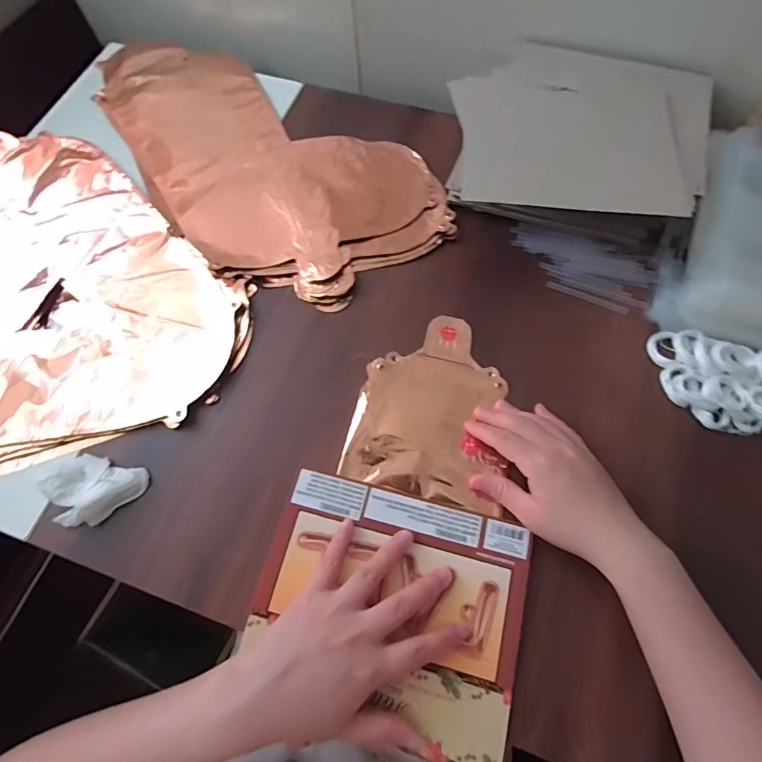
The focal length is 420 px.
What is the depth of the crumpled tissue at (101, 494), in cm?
34.0
